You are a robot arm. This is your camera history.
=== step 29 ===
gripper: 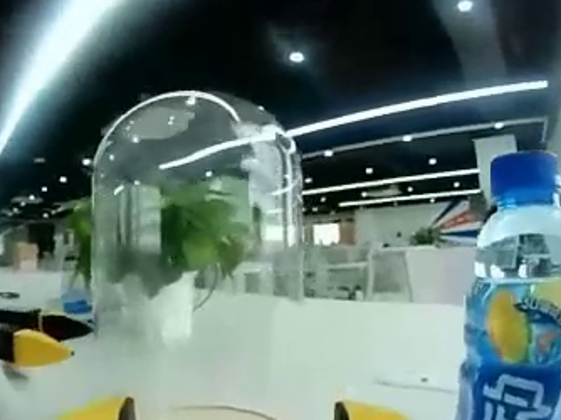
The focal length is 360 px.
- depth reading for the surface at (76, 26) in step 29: 2.2 meters
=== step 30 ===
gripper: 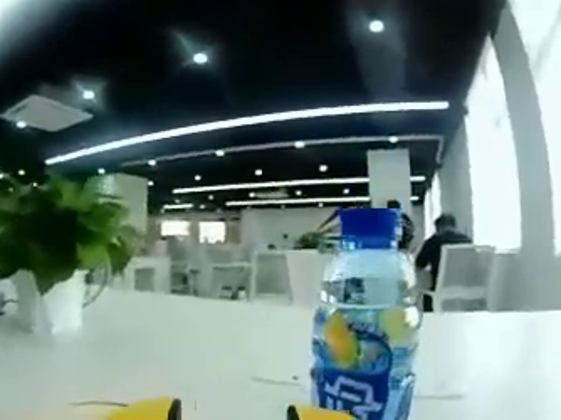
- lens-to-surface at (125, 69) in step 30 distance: 3.0 meters
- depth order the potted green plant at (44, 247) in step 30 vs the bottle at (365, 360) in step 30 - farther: the potted green plant
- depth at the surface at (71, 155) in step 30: 4.5 meters
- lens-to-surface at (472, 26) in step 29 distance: 2.4 meters
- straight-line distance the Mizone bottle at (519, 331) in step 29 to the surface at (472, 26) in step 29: 3.2 meters
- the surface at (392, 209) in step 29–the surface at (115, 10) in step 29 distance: 4.4 meters
